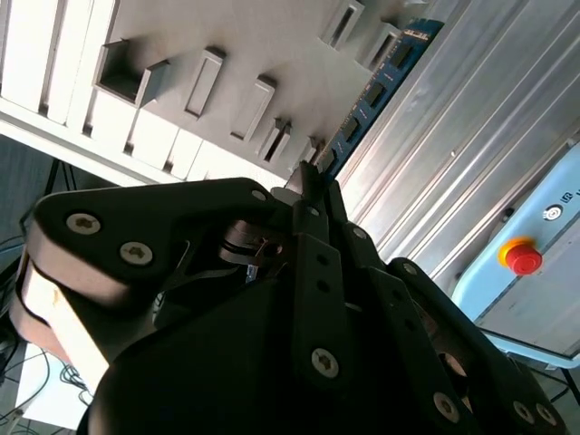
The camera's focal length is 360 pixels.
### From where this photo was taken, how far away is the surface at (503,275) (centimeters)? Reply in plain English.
The camera is separated from the surface at (503,275) by 36.8cm.

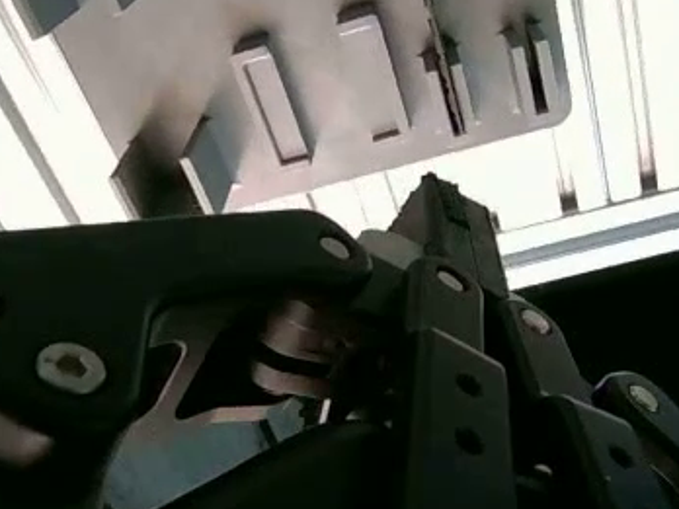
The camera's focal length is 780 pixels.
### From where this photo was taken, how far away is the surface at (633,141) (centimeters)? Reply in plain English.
The camera is separated from the surface at (633,141) by 36.1cm.

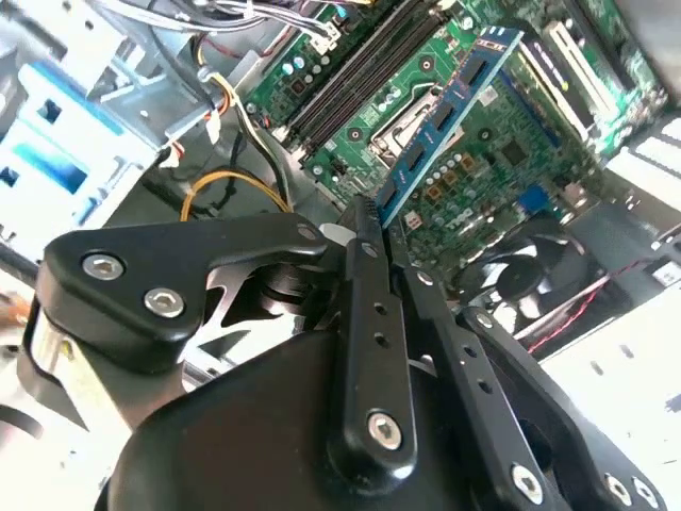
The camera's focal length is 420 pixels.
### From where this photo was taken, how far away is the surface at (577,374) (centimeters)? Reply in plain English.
The camera is separated from the surface at (577,374) by 48.8cm.

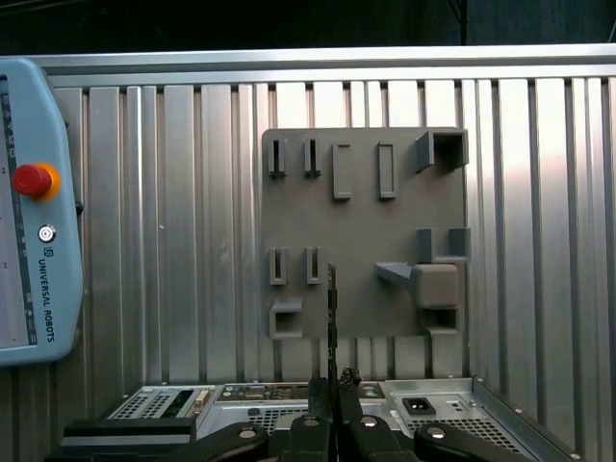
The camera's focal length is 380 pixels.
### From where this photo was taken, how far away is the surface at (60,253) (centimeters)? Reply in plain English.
The camera is separated from the surface at (60,253) by 35.7cm.

